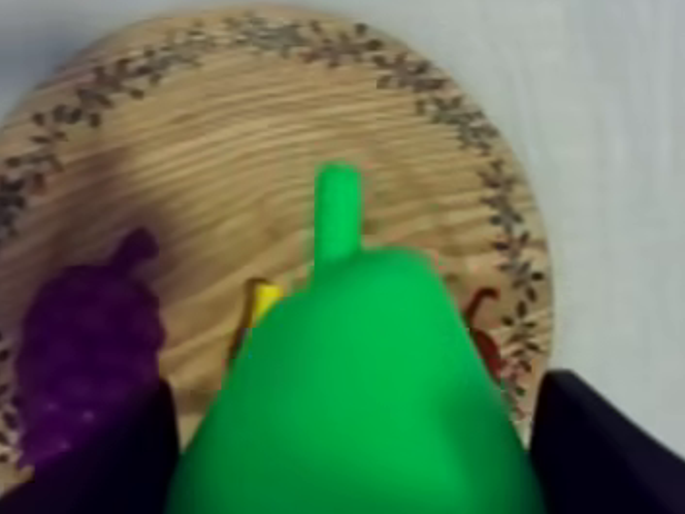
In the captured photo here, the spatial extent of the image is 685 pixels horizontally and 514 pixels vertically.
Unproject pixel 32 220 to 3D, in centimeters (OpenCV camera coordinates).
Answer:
(-15.3, -1.8, 34.8)

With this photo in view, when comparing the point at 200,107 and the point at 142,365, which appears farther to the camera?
the point at 200,107

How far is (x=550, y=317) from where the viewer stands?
17.12 inches

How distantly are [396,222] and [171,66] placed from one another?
14.6cm

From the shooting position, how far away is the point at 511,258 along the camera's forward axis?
1.393 ft

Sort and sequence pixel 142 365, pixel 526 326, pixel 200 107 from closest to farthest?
pixel 142 365
pixel 200 107
pixel 526 326

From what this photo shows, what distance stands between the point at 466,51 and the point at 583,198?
117 millimetres

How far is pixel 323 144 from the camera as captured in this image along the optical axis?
1.296 ft

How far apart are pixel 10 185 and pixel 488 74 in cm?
27.1

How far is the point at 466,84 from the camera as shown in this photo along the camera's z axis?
1.382 feet

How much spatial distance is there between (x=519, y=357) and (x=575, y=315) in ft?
0.167

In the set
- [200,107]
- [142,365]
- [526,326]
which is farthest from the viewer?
[526,326]

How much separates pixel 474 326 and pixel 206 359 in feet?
0.494

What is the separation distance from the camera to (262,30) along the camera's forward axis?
375 mm

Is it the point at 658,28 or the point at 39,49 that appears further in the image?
the point at 658,28

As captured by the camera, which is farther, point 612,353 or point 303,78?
point 612,353

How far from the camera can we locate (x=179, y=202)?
376 millimetres

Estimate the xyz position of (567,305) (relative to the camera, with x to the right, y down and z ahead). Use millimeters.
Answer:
(139, 30, 449)

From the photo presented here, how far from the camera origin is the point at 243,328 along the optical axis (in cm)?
38.4

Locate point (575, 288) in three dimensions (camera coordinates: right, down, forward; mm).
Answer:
(144, 19, 450)

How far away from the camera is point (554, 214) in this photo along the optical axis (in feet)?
1.451

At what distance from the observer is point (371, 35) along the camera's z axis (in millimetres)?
395

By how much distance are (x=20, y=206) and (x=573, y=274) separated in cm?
31.9
